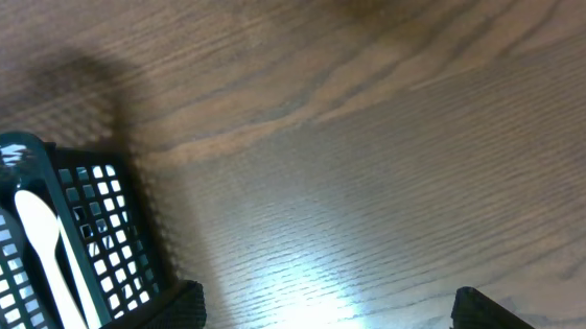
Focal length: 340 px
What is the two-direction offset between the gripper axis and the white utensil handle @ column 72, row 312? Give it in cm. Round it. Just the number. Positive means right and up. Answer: -21, -14
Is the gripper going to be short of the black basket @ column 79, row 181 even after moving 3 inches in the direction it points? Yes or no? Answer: Yes
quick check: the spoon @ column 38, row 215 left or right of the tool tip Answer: left
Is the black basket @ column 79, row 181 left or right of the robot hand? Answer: left
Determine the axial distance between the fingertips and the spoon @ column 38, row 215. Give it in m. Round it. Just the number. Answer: 0.16
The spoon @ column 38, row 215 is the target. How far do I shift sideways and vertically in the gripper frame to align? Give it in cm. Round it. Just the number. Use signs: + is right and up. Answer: -23, -6
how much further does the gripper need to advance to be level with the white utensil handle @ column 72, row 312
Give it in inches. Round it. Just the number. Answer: 5
